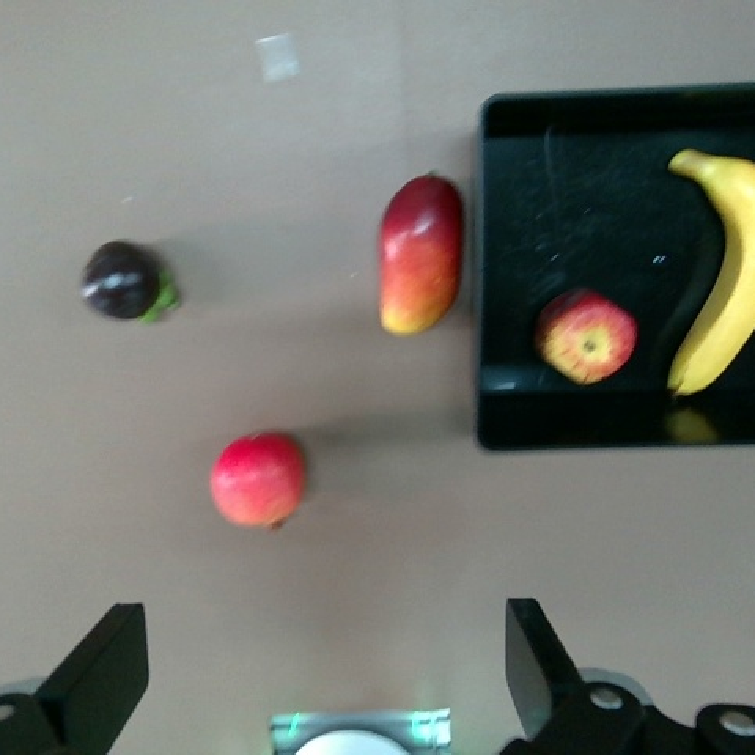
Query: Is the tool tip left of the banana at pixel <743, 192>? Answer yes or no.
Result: yes
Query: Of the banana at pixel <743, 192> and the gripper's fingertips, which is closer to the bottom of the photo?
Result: the gripper's fingertips
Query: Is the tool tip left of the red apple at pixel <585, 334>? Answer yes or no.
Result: yes
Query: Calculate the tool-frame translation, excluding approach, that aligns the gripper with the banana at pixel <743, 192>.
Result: right by 0.285 metres; up by 0.178 metres
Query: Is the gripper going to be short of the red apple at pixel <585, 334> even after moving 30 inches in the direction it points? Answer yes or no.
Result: no
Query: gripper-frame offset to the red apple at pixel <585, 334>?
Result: right by 0.172 metres; up by 0.074 metres; forward by 0.296 metres
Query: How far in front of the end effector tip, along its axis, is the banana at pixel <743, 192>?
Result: 0.297 metres
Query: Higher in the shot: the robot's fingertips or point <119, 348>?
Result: point <119, 348>
